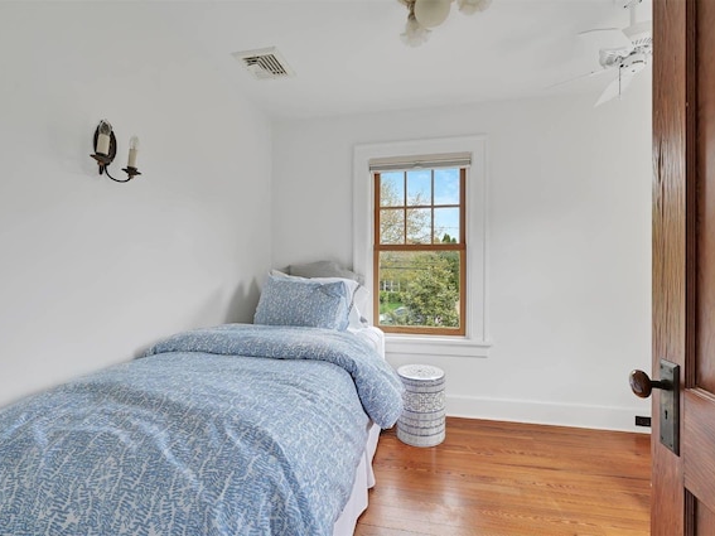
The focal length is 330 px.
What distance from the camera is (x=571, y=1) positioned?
1592 mm

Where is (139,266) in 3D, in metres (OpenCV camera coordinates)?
(-1.09, -0.01, 1.69)

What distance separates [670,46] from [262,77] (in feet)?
7.47

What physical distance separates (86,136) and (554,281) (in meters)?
2.87

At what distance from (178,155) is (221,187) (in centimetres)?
40

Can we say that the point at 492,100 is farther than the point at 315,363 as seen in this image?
Yes

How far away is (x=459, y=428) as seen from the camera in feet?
7.76

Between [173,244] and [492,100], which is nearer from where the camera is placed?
[173,244]

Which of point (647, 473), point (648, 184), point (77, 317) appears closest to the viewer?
point (77, 317)

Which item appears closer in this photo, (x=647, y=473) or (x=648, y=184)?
(x=647, y=473)

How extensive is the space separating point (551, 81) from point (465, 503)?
2670 mm

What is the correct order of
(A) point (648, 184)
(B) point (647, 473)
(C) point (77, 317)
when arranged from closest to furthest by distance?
(C) point (77, 317) → (B) point (647, 473) → (A) point (648, 184)

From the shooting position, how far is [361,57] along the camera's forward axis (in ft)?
6.75

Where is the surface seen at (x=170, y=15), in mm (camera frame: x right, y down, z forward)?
(-994, -1350, 1806)

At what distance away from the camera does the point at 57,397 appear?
113cm

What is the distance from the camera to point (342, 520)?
1.24m

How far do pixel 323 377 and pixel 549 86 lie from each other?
95.8 inches

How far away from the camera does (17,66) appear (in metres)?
1.20

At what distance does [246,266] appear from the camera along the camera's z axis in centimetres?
264

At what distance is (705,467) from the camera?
52cm

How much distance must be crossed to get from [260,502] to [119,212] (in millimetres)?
1453

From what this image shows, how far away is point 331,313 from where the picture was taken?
2123 mm

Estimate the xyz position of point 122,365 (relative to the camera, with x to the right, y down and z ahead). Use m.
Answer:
(-1.01, 0.42, 1.47)
